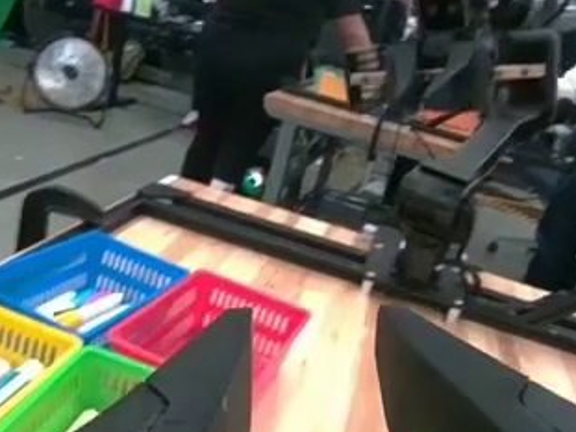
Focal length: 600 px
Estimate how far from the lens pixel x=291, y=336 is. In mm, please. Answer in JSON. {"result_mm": 488}
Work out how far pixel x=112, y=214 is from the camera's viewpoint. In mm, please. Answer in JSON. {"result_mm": 723}
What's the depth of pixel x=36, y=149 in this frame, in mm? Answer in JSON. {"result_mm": 3673}
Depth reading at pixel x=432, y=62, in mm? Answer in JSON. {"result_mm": 539}
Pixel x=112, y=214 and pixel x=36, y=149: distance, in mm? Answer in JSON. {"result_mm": 3272}
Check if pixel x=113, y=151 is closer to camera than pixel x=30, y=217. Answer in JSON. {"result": false}
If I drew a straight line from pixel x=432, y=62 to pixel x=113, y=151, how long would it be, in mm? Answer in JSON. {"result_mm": 3718}
